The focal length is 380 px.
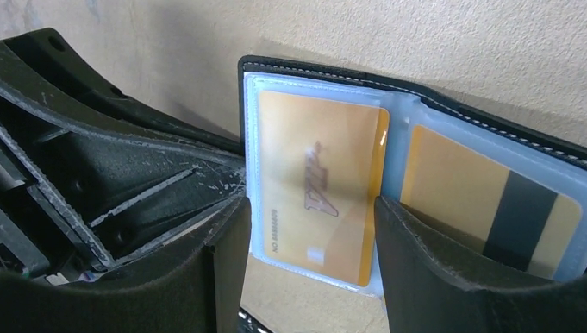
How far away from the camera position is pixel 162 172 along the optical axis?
16.8 cm

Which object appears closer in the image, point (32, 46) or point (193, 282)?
point (193, 282)

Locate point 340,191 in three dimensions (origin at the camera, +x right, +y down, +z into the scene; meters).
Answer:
(0.020, 0.010, 0.155)

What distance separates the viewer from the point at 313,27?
15.0 centimetres

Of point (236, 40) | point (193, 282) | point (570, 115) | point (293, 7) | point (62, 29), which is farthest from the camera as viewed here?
point (62, 29)

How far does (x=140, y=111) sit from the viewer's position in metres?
0.176

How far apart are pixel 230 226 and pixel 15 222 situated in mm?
97

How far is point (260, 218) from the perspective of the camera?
182 mm

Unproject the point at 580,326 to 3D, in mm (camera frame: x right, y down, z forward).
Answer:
(30, 17, 37)

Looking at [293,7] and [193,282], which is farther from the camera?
[293,7]

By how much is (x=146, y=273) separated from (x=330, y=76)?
100 millimetres

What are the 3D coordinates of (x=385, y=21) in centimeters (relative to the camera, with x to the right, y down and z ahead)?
(3.3, -5.1, 13.0)

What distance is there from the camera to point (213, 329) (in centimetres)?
9.6

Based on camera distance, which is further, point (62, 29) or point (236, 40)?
point (62, 29)

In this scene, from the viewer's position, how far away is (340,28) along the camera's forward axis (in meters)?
0.142

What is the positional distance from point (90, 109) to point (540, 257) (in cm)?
17.5

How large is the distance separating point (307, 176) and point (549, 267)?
0.304 feet

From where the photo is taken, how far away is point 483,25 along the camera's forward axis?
0.360ft

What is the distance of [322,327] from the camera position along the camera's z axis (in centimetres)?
21.8

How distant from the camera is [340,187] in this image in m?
0.154

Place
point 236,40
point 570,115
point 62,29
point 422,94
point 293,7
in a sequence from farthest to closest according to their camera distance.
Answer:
1. point 62,29
2. point 236,40
3. point 293,7
4. point 422,94
5. point 570,115

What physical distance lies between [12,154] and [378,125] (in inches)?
5.41
